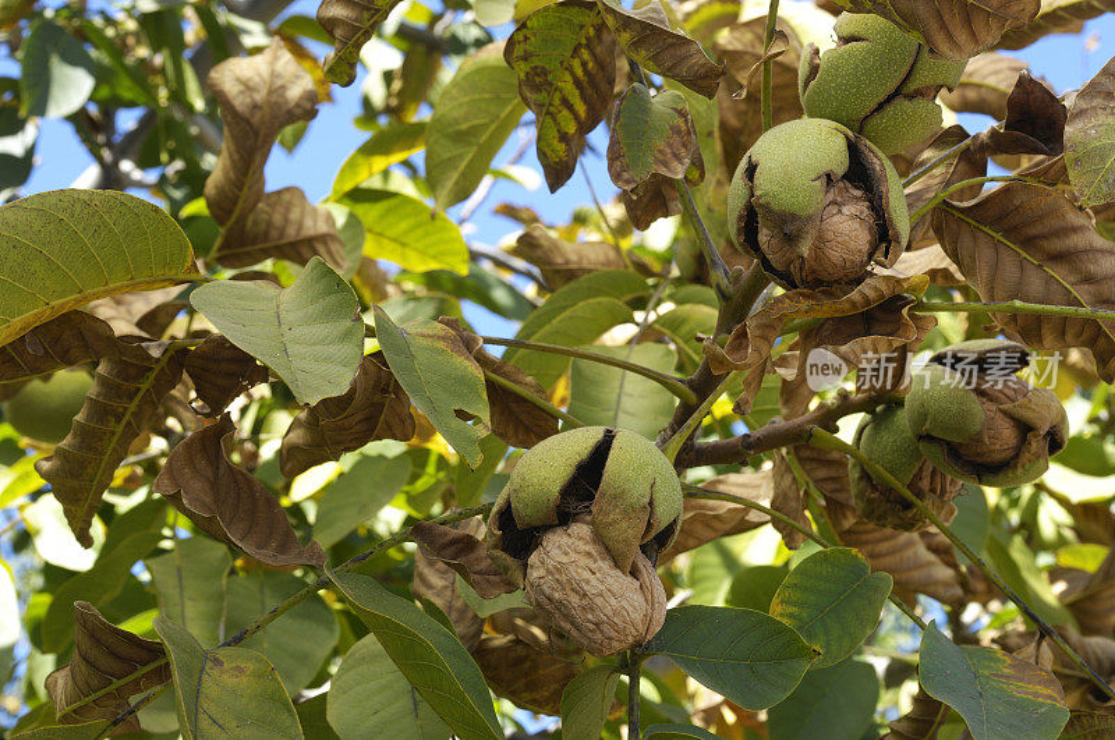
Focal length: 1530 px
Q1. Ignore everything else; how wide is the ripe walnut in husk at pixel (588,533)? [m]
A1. Looks like 0.049 m.

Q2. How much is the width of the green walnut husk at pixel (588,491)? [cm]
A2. Something like 5.1 cm.

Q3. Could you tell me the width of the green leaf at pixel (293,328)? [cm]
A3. 3.2 cm, roughly.

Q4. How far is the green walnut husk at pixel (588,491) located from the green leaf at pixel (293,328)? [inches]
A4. Looks like 3.6 in.

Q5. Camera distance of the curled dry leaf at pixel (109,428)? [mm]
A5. The camera is 494 mm from the curled dry leaf at pixel (109,428).

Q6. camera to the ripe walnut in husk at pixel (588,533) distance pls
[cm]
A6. Roughly 40.0 cm from the viewpoint.

